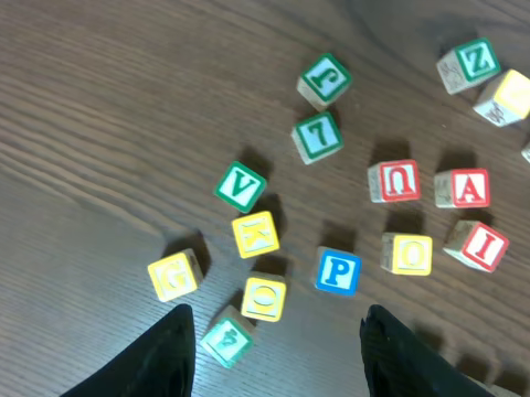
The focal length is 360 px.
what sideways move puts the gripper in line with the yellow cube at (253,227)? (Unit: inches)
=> left 0.7 inches
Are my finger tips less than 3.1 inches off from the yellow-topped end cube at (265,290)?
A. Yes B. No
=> B.
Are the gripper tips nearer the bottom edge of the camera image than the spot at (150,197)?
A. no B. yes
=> B.
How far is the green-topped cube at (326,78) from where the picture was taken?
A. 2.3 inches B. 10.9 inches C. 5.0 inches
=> B.
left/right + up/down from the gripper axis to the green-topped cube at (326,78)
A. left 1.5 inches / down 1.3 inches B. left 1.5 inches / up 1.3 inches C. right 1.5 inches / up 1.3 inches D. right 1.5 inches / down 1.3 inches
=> C.
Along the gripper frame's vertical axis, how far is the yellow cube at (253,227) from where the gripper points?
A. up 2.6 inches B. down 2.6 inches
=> B.
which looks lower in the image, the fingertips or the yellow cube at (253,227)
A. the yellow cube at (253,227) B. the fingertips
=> B.
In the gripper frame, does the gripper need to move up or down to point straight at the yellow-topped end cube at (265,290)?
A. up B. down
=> B.
